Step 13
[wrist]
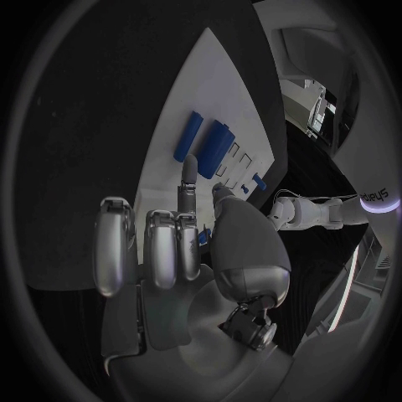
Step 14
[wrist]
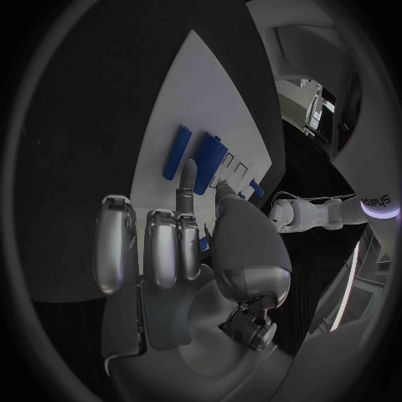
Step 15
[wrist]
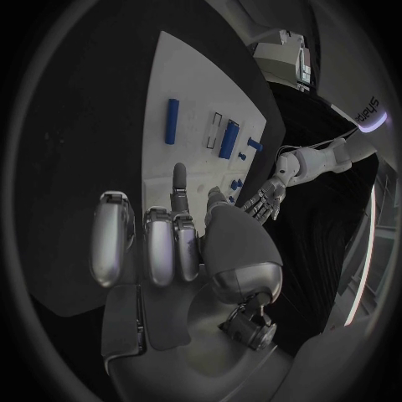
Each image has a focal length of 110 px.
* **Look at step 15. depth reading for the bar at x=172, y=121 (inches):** 5
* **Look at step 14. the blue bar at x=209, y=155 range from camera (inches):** 5
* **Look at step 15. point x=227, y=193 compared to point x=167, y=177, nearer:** point x=167, y=177
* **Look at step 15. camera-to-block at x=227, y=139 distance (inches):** 8
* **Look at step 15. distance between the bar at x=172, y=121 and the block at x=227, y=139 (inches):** 5
